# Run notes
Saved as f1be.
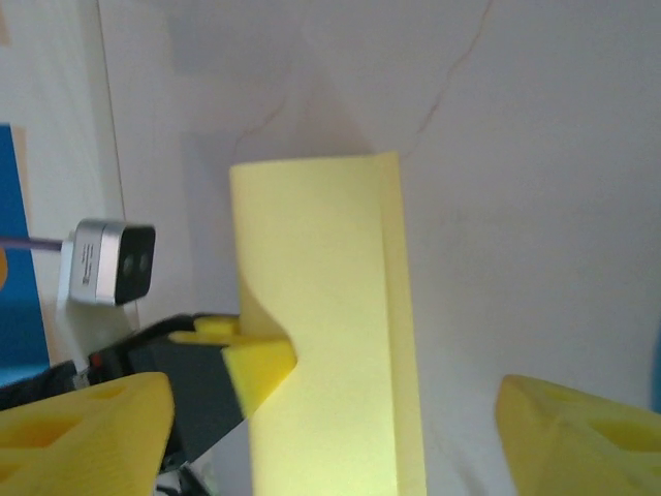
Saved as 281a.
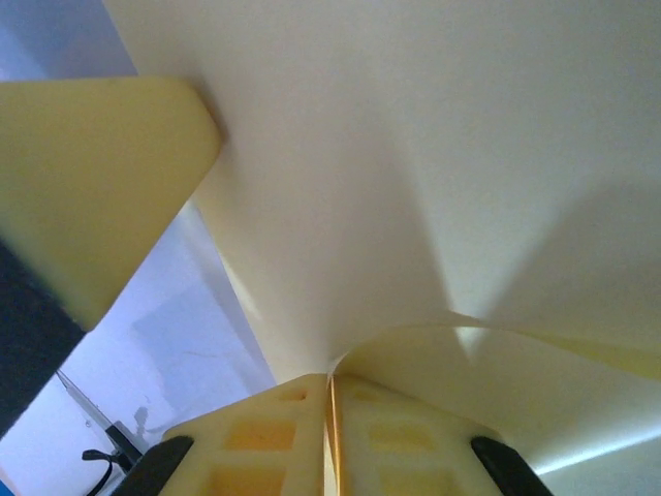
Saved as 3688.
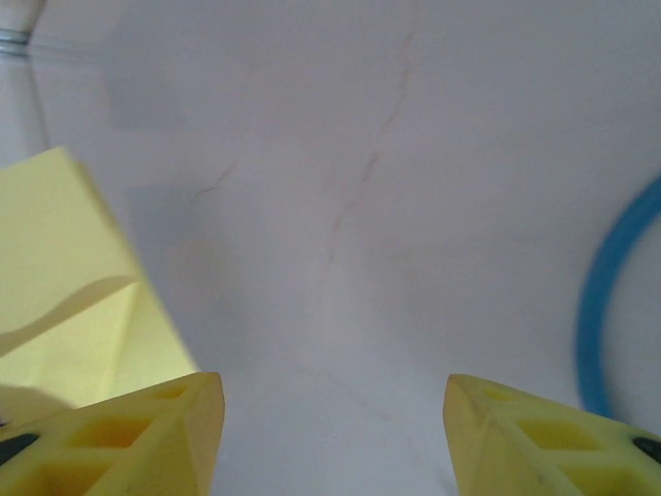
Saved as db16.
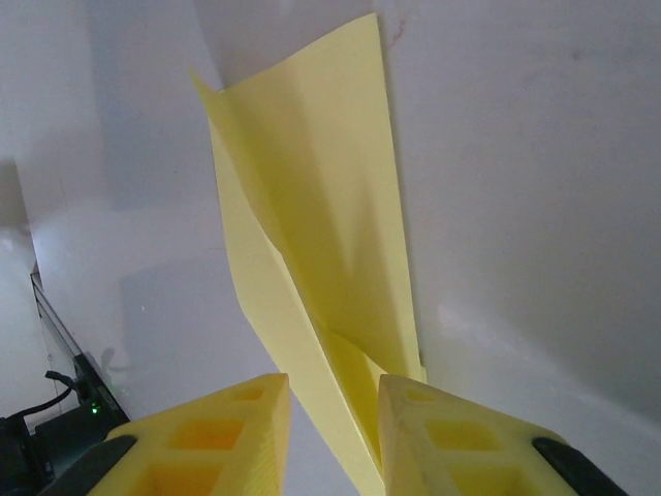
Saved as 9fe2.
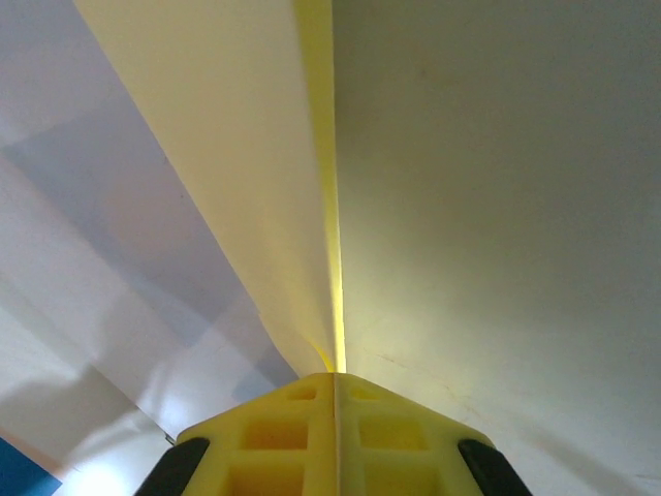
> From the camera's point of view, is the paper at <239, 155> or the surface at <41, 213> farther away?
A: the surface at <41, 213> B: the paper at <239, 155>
A
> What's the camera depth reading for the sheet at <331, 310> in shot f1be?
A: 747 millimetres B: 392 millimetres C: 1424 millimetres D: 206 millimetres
D
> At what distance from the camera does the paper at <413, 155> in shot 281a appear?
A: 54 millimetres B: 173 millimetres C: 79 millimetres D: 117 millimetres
A
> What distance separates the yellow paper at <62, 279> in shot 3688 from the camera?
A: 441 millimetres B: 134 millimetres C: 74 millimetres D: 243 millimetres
D
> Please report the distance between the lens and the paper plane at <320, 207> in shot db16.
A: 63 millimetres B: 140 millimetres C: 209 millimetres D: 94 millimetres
B
